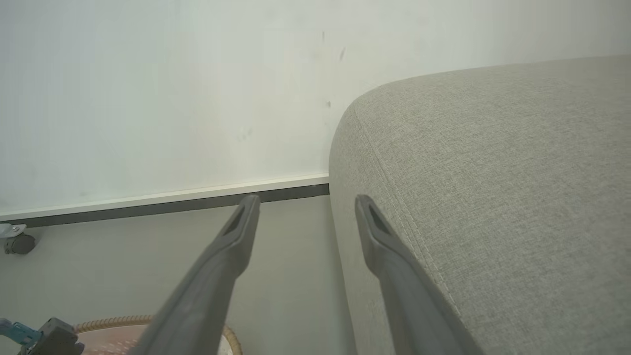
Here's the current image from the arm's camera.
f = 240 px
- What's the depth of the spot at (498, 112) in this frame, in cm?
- 20.9 centimetres
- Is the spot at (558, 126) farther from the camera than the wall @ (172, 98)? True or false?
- false
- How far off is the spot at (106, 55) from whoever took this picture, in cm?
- 43.0 centimetres
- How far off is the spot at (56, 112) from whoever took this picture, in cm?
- 49.7 centimetres
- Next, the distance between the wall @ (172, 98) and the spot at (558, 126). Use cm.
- 58.5 centimetres
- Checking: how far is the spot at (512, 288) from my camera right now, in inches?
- 4.5 inches
